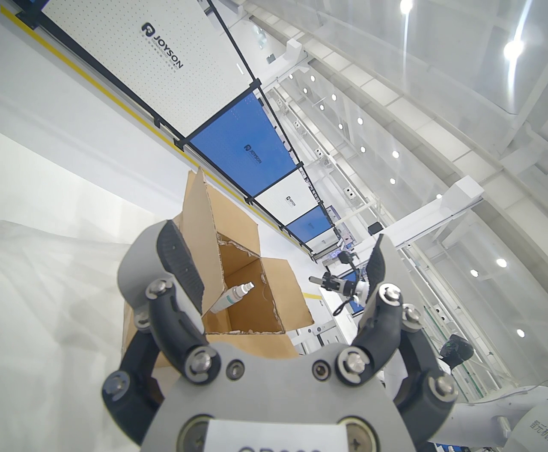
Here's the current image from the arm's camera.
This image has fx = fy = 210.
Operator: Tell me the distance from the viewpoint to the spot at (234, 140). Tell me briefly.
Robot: Somewhere near 8.7 ft.
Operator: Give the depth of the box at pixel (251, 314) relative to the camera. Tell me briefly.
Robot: 1.8 ft.
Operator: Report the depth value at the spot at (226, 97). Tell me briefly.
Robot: It's roughly 7.2 ft from the lens.
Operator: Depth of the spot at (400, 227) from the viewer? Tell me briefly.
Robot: Looks like 16.4 ft.
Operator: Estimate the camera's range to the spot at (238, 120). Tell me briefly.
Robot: It's 8.0 ft away.
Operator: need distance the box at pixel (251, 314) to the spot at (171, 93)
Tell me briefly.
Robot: Roughly 7.7 ft.
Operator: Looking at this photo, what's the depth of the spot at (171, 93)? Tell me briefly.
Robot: Around 6.4 ft.
